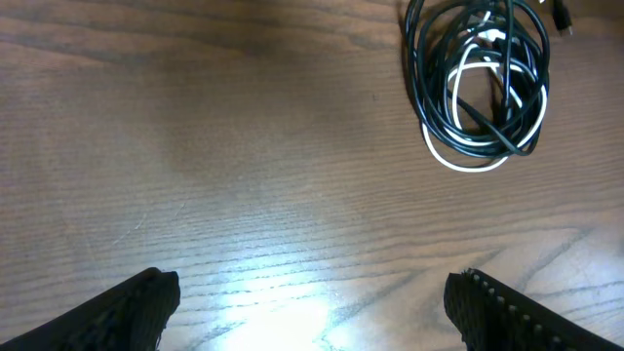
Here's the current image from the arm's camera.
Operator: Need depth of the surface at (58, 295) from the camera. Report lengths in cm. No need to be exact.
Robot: 20
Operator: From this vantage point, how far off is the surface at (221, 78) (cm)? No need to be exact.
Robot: 22
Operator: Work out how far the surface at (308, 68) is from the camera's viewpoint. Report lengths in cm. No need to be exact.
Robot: 23
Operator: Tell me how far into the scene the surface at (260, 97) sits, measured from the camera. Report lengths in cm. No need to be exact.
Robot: 22
